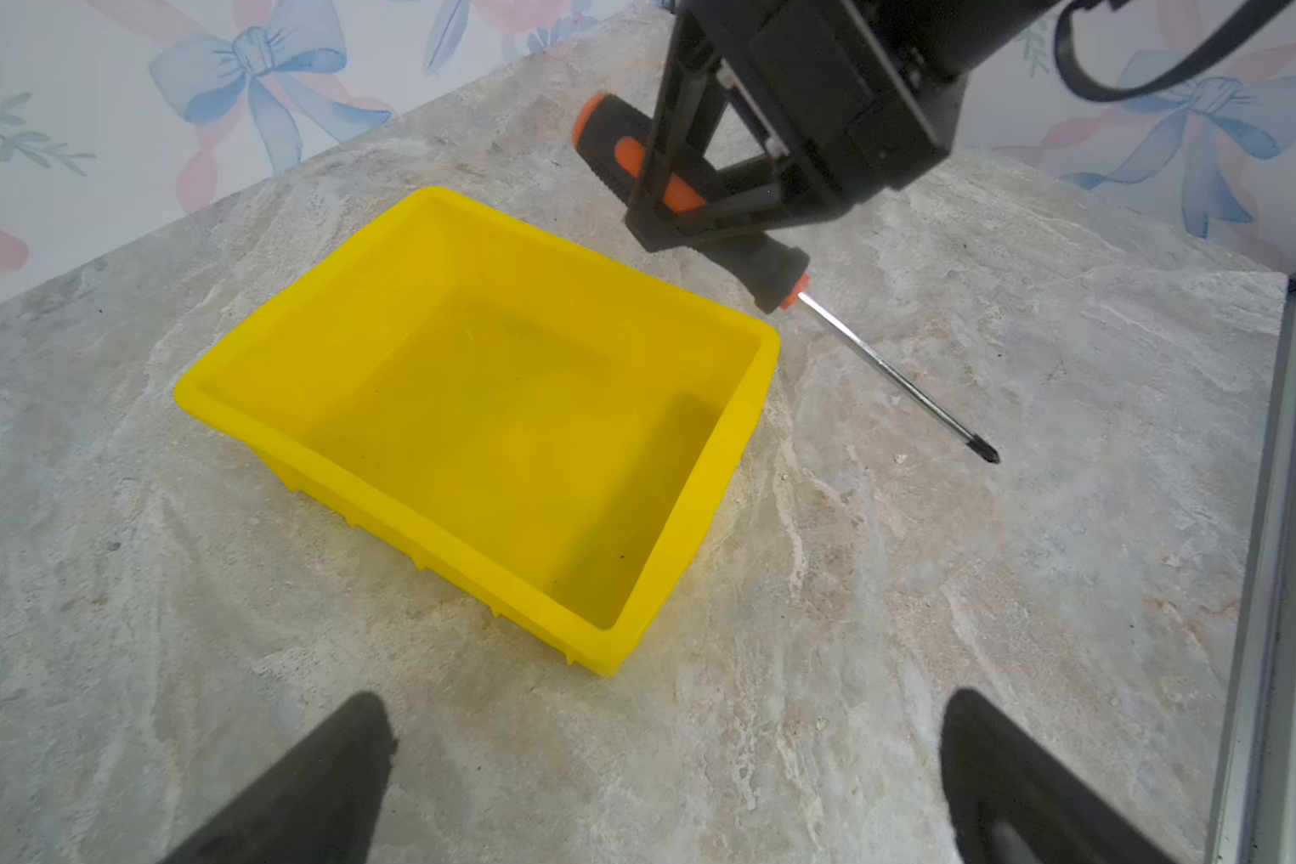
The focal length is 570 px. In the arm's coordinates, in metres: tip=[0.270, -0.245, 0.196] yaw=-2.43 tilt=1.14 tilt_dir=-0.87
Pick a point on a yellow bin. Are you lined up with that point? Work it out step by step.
Yellow bin: at (495, 392)
Spot straight below the gripper: (650, 819)
Gap right in the image ≈ -0.099 m
Gap up in the image ≈ 0.204 m
Image right, in the arm's axes = (cos(yaw), sin(yaw)) = (cos(-2.43), sin(-2.43)) = (-0.757, -0.653)
Image up, in the arm's axes = (-sin(yaw), cos(yaw)) = (0.653, -0.757)
Move = gap right · image right + gap up · image up = -0.099 · (-0.757, -0.653) + 0.204 · (0.653, -0.757) = (0.208, -0.090) m
Target = tip + move = (0.270, -0.245) + (0.208, -0.090) = (0.478, -0.335) m
Length of the move = √(0.208² + (-0.090)²) = 0.227 m
Lined up (within 0.02 m)? 0.227 ≥ 0.02, so no
